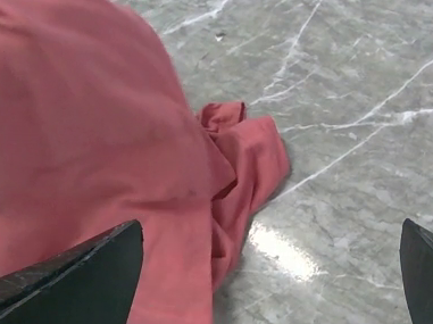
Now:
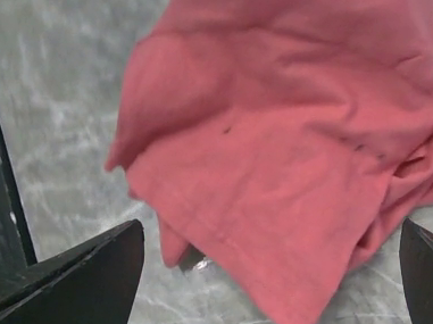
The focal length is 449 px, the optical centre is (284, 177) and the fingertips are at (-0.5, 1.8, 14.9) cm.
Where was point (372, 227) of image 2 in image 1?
[219, 242]
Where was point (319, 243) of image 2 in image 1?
[184, 273]
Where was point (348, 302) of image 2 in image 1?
[236, 303]
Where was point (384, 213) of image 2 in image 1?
[229, 228]
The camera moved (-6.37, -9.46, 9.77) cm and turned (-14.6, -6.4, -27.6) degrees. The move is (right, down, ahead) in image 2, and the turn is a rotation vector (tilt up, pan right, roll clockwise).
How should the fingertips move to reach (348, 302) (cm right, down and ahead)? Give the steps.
Match in image 1: (236, 303)
Lens distortion: small
With the camera's turn undone = (236, 303) rotated by (14.6, 6.4, 27.6) degrees = (261, 166)
Parallax in y = 166 - 302 = -136 px
Pixels from centre = 166 - 177 = -11 px
Depth = (focal length * move down - pixels from centre * move ahead) / parallax = (449 * (-9.46) - (-11) * 9.77) / (-136) = (-4247.54 - (-107.47)) / (-136) = -4140.07 / (-136) = 30.4 cm
Right of the camera = (x - centre x) * depth / focal length = (348 - 284) * 30.4 / 449 = 4.3 cm
Down from the camera = (y - centre y) * depth / focal length = (302 - 177) * 30.4 / 449 = 8.5 cm
Offset = (right, down, depth) - fingertips = (4.3, 8.5, 30.4) - (-0.5, 1.8, 14.9) = (4.8, 6.7, 15.5) cm
Would closing now pinch that exact spot? no
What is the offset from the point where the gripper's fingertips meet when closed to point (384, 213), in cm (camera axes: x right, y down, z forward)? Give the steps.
Match in image 1: (229, 228)
Lens distortion: small
With the camera's turn undone = (229, 228) rotated by (14.6, 6.4, 27.6) degrees = (287, 98)
Parallax in y = 98 - 213 = -115 px
Pixels from centre = 98 - 177 = -79 px
Depth = (focal length * move down - pixels from centre * move ahead) / parallax = (449 * (-9.46) - (-79) * 9.77) / (-115) = (-4247.54 - (-771.83)) / (-115) = -3475.71 / (-115) = 30.2 cm
Right of the camera = (x - centre x) * depth / focal length = (384 - 284) * 30.2 / 449 = 6.7 cm
Down from the camera = (y - centre y) * depth / focal length = (213 - 177) * 30.2 / 449 = 2.4 cm
Offset = (right, down, depth) - fingertips = (6.7, 2.4, 30.2) - (-0.5, 1.8, 14.9) = (7.2, 0.6, 15.3) cm
Would closing now pinch that exact spot? no
